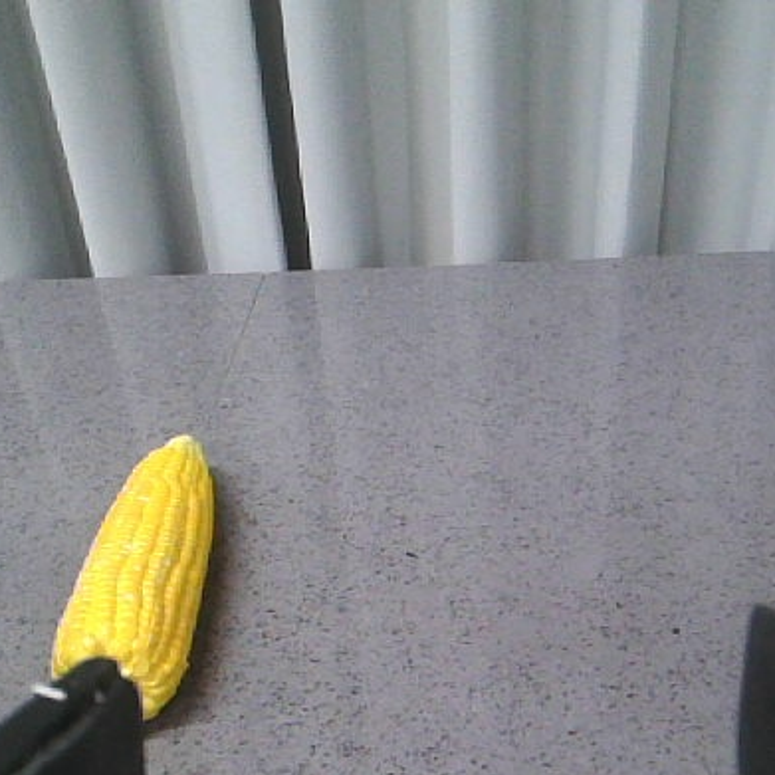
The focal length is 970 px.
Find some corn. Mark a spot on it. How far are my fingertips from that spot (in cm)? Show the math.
Where the fingertips would meet: pixel (453, 720), depth ~ 11.7 cm
Corn: pixel (131, 609), depth ~ 37.1 cm
Ahead = object depth - fingertip depth = 37.1 - 11.7 = 25.4 cm
Right of the fingertips ~ -11.5 cm
Down from the fingertips ~ 2.7 cm
Distance = sqrt(ahead**2 + right**2 + down**2) = sqrt(25.4**2 + (-11.5)**2 + 2.7**2) = 28.0 cm
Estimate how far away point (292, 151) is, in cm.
74.0
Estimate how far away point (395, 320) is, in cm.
68.9
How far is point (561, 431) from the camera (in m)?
0.555
